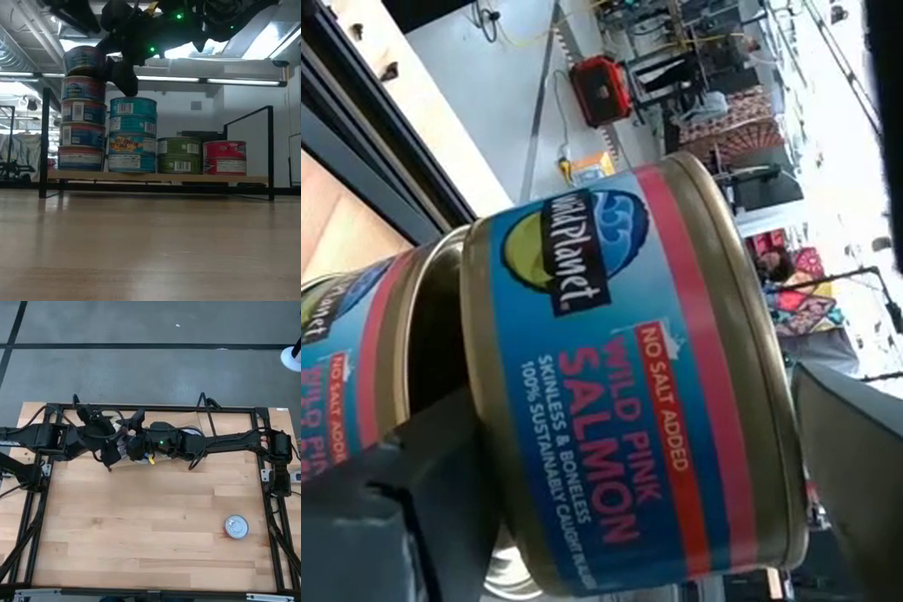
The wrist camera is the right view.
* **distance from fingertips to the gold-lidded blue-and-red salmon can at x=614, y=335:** 1.1in
